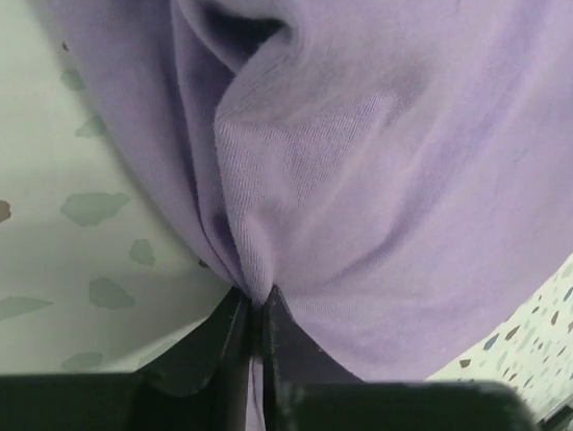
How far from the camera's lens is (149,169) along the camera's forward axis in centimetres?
11.1

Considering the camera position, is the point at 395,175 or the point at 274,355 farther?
the point at 395,175

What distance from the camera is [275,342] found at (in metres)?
0.090

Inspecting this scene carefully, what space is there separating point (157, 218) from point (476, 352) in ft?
0.901

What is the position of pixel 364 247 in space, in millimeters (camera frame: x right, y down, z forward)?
(32, 13, 167)

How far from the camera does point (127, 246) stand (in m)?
0.119

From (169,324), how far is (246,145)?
0.069 meters

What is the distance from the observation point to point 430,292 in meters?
0.210

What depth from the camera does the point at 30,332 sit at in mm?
113

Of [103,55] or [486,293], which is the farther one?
[486,293]

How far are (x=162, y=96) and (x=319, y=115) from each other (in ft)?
0.152

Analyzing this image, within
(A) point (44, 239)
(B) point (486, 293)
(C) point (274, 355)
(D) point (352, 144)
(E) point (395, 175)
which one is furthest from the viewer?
(B) point (486, 293)

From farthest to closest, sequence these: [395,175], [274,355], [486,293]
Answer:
[486,293] > [395,175] > [274,355]

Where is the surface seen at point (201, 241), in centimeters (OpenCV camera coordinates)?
(-2.6, 0.8, 12.5)

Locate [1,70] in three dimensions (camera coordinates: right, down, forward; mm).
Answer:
(-63, -32, 88)

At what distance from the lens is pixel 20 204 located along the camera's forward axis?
0.100m

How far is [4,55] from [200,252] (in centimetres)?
7.0

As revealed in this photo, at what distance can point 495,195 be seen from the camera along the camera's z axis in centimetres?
21.6

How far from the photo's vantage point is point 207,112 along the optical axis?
0.112 m

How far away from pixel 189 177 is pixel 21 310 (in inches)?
2.31

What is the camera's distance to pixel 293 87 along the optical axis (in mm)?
107

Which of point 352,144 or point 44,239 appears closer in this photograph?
point 44,239

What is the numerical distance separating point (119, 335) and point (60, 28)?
0.293 feet
